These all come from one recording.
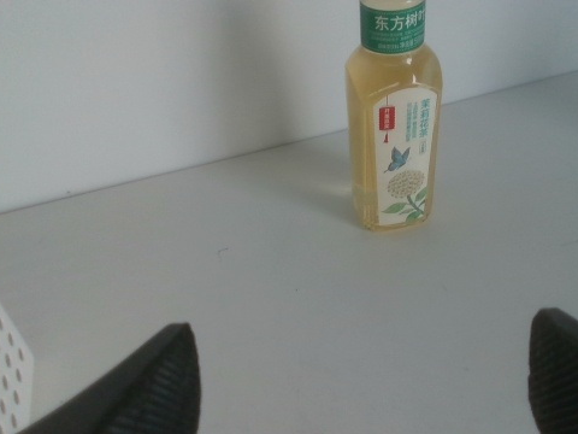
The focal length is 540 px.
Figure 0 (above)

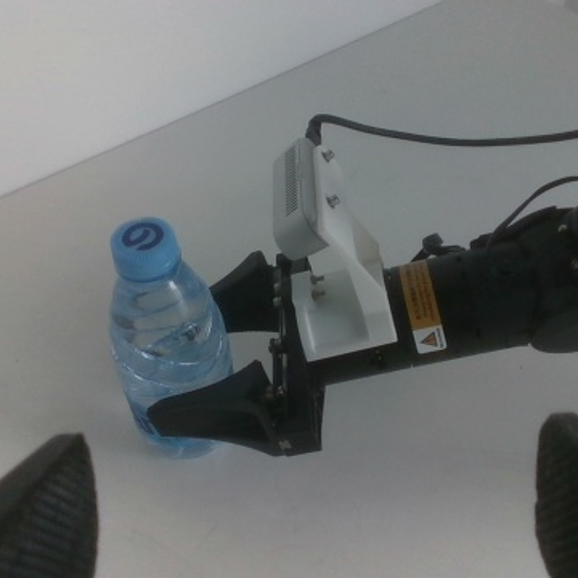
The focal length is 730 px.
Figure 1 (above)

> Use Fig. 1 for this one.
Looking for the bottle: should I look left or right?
left
